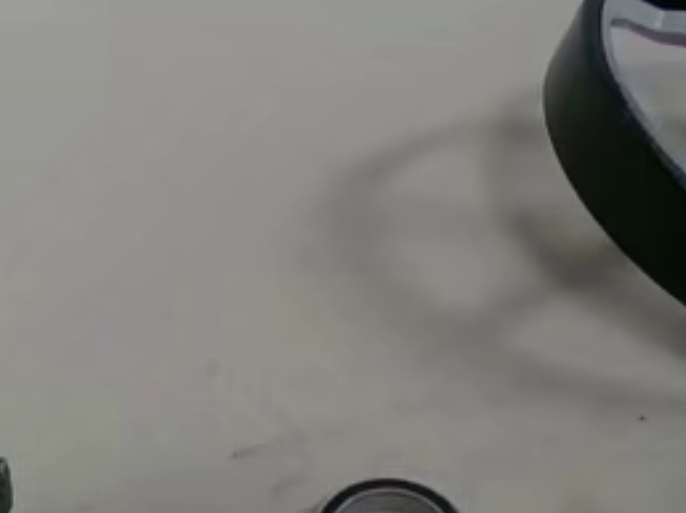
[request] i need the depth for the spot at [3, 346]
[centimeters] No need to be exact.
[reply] Roughly 14 centimeters.
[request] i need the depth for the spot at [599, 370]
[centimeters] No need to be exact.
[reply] Roughly 15 centimeters.
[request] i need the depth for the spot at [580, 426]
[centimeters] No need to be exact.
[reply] Roughly 14 centimeters.
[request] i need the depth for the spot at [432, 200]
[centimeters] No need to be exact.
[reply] Roughly 17 centimeters.
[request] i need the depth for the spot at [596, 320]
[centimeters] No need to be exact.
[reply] Roughly 15 centimeters.
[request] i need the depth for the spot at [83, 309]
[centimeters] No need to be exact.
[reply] Roughly 15 centimeters.
